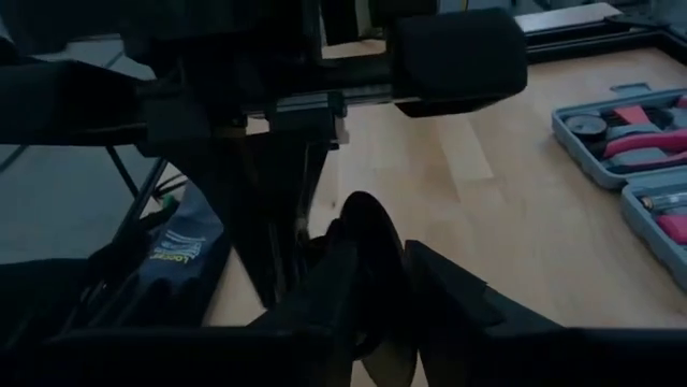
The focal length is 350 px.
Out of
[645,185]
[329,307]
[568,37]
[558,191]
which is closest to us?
[329,307]

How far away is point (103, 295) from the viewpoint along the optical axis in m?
0.29

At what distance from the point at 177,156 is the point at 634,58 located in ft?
1.99

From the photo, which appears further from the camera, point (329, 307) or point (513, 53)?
point (513, 53)

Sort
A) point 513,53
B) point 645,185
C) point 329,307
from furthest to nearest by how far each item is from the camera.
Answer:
point 645,185
point 513,53
point 329,307

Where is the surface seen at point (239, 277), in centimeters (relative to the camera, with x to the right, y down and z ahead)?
(-10.3, 7.9, 33.3)

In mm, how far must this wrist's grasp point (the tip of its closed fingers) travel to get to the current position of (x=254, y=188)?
52

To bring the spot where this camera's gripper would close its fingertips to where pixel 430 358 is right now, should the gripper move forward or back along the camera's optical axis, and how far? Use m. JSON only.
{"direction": "back", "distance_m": 0.028}

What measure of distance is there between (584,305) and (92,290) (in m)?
0.41

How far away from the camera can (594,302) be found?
0.875ft

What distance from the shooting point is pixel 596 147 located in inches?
13.88

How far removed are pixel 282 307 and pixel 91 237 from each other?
177.2 centimetres

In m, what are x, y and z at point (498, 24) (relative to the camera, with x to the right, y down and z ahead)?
(0.043, -0.048, 0.098)

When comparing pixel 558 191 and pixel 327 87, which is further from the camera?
pixel 558 191

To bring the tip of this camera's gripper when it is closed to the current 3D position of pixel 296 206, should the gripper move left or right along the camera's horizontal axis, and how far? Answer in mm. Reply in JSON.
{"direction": "left", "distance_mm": 29}

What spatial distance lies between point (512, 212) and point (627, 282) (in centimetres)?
10.3

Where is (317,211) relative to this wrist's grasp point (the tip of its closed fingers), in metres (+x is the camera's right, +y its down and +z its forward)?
(-0.043, -0.001, 0.267)

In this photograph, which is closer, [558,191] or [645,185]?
[645,185]

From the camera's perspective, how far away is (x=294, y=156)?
0.12 meters

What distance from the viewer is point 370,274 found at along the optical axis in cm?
10.0

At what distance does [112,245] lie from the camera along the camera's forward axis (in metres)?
0.32

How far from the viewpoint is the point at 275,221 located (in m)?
0.13

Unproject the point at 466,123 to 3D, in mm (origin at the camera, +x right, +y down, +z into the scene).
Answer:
(151, -91, 441)

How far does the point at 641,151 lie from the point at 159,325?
0.47m

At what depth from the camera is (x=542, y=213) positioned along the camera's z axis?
0.33 m

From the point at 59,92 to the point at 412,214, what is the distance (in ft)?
0.97

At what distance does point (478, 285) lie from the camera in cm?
7.3
